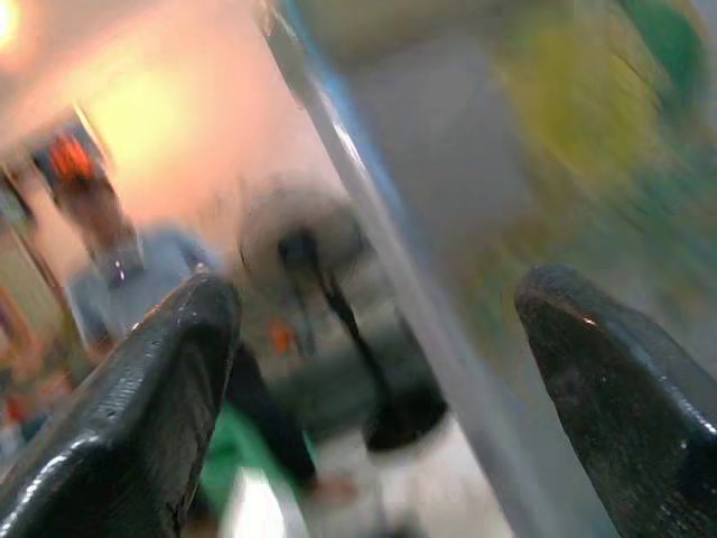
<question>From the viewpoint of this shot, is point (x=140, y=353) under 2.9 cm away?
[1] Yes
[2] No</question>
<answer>[2]</answer>
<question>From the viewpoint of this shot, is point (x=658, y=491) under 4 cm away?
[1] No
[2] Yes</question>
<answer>[1]</answer>
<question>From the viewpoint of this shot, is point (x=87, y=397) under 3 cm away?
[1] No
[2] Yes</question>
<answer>[1]</answer>
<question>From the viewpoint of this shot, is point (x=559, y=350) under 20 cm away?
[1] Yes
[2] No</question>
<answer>[1]</answer>
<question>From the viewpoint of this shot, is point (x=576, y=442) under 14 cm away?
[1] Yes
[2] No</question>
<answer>[1]</answer>
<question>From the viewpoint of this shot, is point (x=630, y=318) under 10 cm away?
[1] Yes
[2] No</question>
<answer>[1]</answer>
